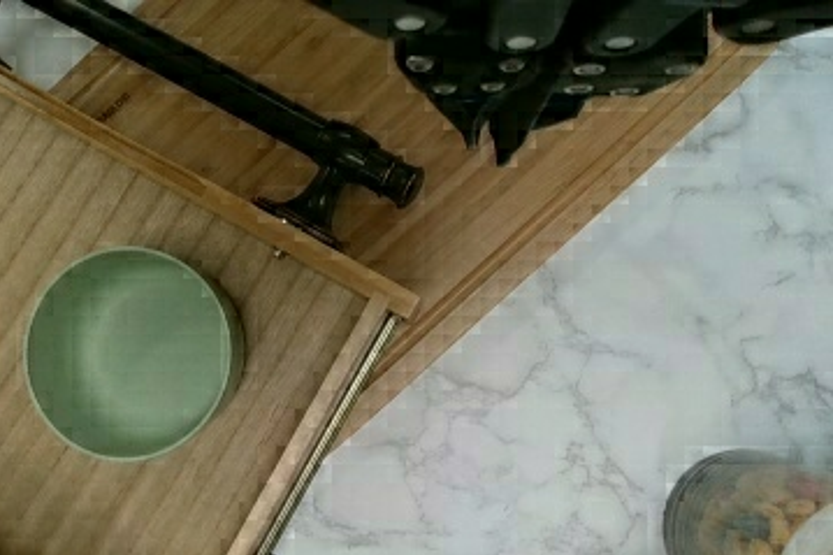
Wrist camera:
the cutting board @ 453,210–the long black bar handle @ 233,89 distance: 0.15 meters
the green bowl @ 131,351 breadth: 0.11 meters
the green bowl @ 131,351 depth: 0.43 meters
